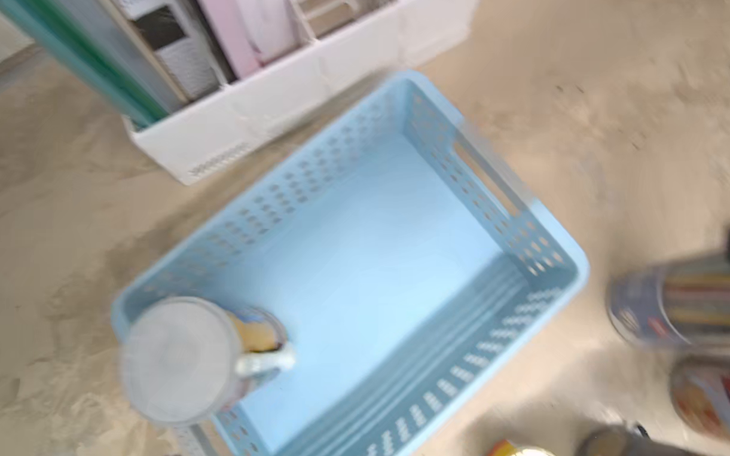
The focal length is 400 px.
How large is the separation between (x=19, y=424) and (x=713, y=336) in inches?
21.79

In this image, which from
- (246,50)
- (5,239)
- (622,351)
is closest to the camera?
(246,50)

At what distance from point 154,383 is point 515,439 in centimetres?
28.0

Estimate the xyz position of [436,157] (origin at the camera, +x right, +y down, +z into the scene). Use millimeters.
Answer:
(66, -61, 375)

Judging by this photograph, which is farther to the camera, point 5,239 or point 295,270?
point 5,239

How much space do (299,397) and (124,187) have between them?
0.847ft

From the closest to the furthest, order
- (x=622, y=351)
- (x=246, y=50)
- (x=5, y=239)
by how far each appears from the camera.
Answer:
1. (x=246, y=50)
2. (x=622, y=351)
3. (x=5, y=239)

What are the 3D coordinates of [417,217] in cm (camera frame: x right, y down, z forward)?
(5.0, -0.8, 38.1)

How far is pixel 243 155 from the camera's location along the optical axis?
15.57 inches

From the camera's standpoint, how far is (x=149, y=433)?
346mm

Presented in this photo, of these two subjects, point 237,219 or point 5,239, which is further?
point 5,239

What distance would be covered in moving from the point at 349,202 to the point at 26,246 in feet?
1.03

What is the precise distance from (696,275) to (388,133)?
26.3 centimetres

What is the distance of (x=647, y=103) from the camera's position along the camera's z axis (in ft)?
1.31

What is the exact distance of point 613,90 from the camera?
0.41 metres

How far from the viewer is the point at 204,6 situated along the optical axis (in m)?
0.27

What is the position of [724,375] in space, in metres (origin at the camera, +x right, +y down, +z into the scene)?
(0.272, 0.105, 0.287)

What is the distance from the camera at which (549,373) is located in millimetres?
340

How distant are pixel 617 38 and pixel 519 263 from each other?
10.13 inches

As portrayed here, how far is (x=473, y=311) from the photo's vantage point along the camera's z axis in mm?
356

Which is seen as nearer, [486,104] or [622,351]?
[622,351]

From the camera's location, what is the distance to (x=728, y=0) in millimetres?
426

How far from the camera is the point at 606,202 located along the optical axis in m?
0.38
